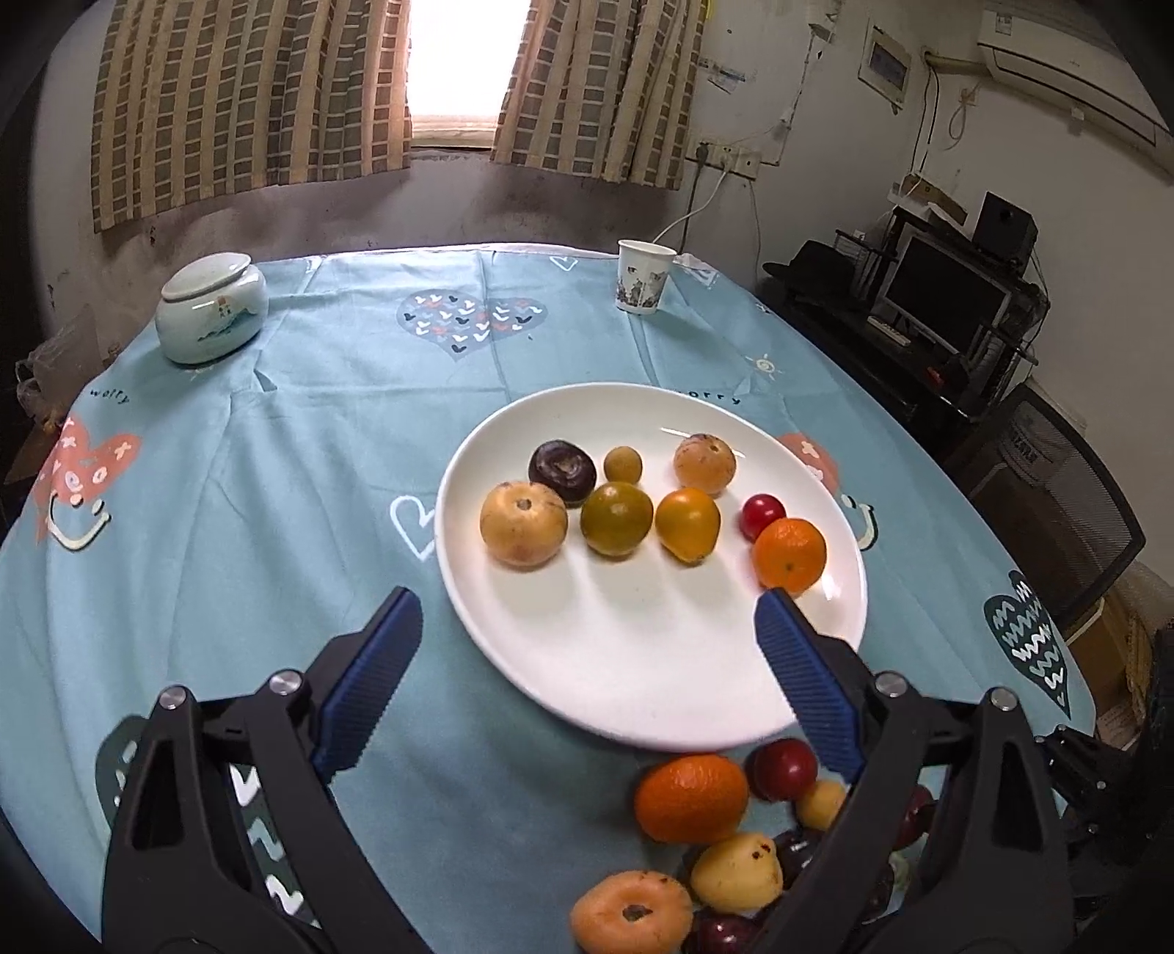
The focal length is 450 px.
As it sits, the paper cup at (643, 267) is 3 inches tall.
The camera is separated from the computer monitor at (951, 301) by 40 inches.
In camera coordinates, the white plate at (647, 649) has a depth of 8 inches.
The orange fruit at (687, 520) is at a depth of 10 inches.
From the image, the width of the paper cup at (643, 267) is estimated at 2 inches.
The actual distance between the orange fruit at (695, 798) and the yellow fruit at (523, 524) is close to 6 inches.
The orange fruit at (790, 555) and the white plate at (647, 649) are 4 inches apart.
